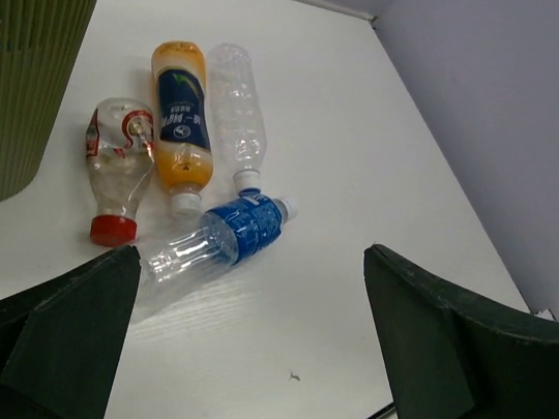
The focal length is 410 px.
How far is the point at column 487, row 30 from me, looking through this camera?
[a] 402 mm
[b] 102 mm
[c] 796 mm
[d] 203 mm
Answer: [c]
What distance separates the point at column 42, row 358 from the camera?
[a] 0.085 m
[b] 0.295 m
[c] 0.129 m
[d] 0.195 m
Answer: [a]
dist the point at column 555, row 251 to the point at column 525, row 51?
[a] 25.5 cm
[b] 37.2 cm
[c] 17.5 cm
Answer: [b]
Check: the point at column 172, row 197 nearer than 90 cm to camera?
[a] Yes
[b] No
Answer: [a]
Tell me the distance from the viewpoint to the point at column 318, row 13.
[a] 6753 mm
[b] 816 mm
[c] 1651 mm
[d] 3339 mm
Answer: [b]
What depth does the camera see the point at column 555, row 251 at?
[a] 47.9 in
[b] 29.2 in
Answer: [b]
